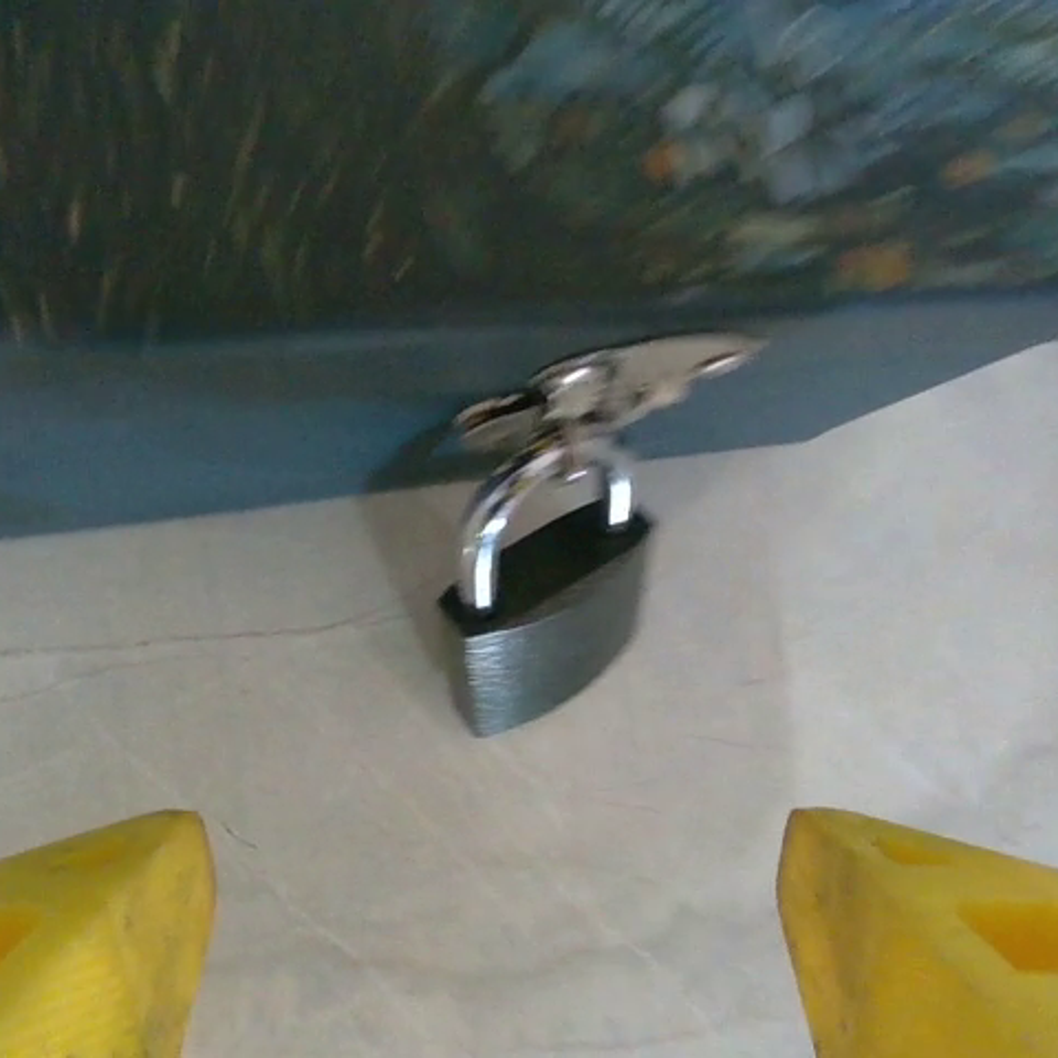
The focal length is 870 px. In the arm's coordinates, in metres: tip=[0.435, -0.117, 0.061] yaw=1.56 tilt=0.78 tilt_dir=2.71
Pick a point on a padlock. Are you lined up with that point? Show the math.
Padlock: at (541, 618)
Going straight down, the gripper lands at: (396, 829)
Offset right in the picture ≈ 0.011 m
Offset up in the picture ≈ 0.028 m
Picture right, in the arm's axes = (cos(yaw), sin(yaw)) = (cos(1.56), sin(1.56)) = (0.011, 1.000)
Picture up, in the arm's axes = (-sin(yaw), cos(yaw)) = (-1.000, 0.011)
Move = offset right × picture right + offset up × picture up = 0.011 × (0.011, 1.000) + 0.028 × (-1.000, 0.011) = (-0.028, 0.011) m
Goal = tip + move = (0.435, -0.117) + (-0.028, 0.011) = (0.407, -0.106) m
Distance to move = √((-0.028)² + 0.011²) = 0.030 m
Lined up (within 0.02 m)? 0.030 ≥ 0.02, so no
